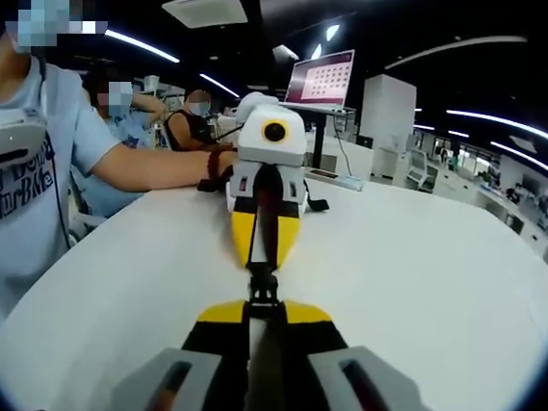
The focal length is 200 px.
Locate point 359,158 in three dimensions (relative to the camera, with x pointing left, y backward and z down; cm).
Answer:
(-79.3, -173.4, -44.1)

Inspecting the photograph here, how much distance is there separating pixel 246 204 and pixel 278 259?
0.060m

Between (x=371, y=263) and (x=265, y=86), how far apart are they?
5.613 metres

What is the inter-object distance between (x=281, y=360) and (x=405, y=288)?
12.9 cm

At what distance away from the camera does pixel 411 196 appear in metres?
0.428

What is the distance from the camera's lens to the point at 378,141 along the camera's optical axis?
3868 mm

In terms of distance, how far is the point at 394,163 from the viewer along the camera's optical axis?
356.4 centimetres

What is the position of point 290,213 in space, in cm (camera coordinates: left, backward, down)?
(-1.5, -19.1, 0.7)

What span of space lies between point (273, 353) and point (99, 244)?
19.8 centimetres

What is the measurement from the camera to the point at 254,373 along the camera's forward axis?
7.8 centimetres

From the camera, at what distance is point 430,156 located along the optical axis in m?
4.306

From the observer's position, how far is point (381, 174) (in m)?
3.904

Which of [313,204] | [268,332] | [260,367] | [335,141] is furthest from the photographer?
[335,141]

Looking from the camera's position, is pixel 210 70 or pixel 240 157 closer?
pixel 240 157

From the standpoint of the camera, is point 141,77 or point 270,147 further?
point 141,77

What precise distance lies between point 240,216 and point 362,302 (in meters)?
0.126

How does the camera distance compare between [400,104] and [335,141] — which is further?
[400,104]

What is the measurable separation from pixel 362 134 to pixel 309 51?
231.6 cm

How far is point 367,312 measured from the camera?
0.398ft

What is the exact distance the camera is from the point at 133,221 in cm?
20.2

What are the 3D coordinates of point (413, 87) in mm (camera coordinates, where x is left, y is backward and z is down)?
(-3261, -3285, -2785)

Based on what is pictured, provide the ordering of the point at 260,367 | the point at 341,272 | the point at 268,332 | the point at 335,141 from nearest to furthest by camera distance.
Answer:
the point at 260,367 < the point at 268,332 < the point at 341,272 < the point at 335,141

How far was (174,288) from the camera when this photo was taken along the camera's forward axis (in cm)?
12.7
